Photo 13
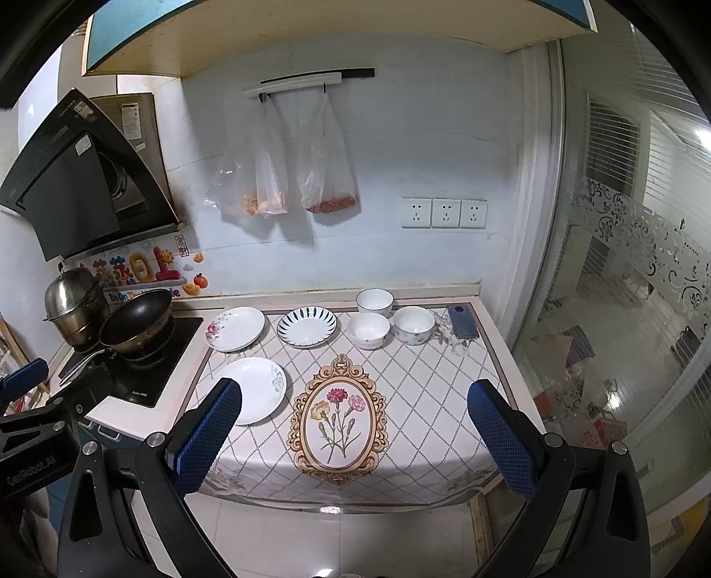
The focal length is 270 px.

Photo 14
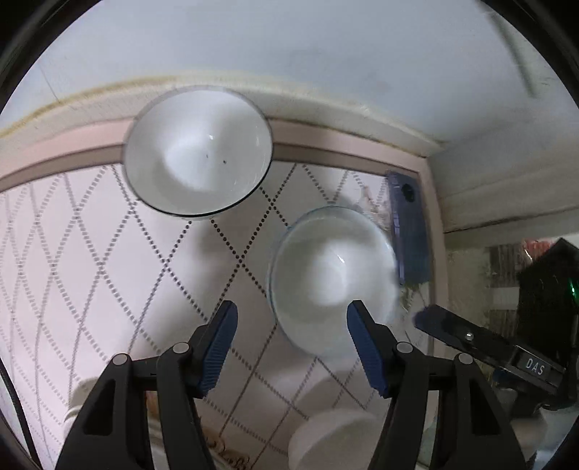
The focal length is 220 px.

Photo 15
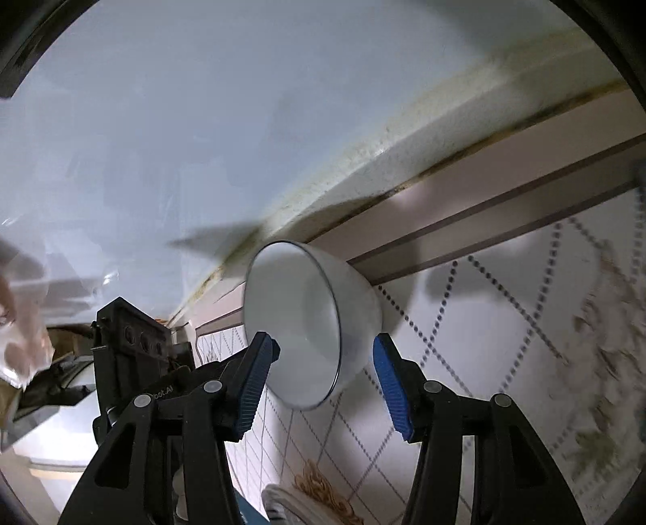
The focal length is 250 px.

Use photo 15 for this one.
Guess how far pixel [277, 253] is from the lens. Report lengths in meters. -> About 0.175 m
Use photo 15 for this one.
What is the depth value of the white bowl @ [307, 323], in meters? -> About 0.204 m
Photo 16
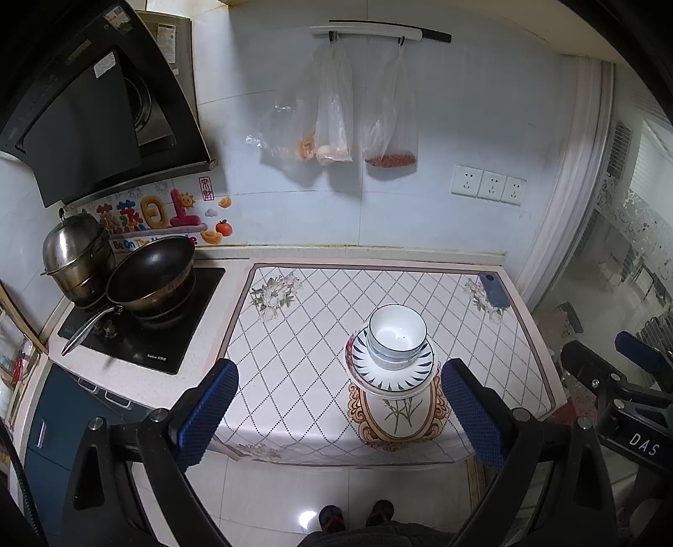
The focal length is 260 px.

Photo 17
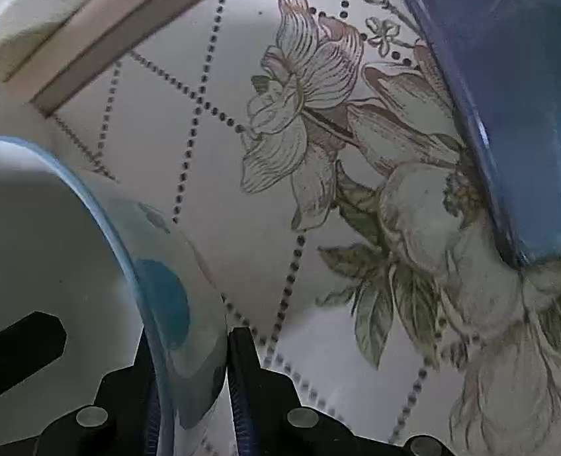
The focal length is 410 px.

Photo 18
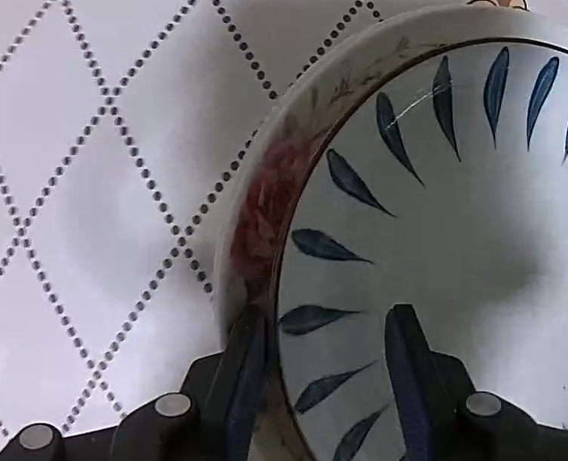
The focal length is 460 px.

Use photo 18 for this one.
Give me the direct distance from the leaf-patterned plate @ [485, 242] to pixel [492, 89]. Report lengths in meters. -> About 0.052 m
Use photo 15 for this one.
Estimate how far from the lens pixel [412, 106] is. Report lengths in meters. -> About 0.103 m
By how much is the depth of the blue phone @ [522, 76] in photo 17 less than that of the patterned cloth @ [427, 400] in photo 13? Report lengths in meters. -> 0.476 m
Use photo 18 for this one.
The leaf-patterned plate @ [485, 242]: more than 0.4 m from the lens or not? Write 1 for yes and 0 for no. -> 0
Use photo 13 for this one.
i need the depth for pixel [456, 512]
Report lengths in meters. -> About 0.896 m
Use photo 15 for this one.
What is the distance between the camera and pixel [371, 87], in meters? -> About 0.093 m
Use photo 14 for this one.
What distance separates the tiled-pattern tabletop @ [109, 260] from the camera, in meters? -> About 0.152 m
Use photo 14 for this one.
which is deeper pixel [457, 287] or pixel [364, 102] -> Pixel [457, 287]
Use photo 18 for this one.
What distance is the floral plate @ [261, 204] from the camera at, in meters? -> About 0.117 m
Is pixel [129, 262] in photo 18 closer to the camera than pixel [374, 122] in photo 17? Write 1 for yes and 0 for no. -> 0
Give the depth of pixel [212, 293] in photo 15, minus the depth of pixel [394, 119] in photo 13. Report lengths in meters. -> -0.208 m
